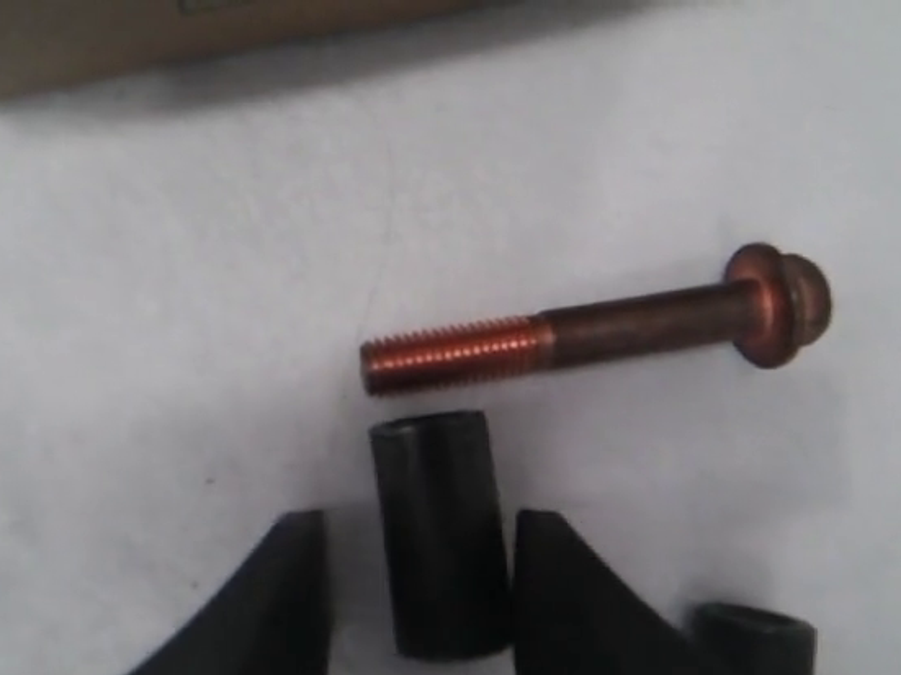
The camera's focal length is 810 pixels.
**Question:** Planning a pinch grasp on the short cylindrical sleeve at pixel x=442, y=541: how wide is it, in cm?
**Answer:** 1.8 cm.

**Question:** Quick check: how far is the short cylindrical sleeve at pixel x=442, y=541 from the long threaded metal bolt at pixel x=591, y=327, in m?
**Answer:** 0.042 m.

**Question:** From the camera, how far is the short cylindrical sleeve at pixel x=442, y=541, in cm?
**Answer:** 11.8 cm.

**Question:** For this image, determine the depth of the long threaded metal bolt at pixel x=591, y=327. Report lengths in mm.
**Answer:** 131 mm.

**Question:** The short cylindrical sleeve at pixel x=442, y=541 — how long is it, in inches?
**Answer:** 1.4 in.

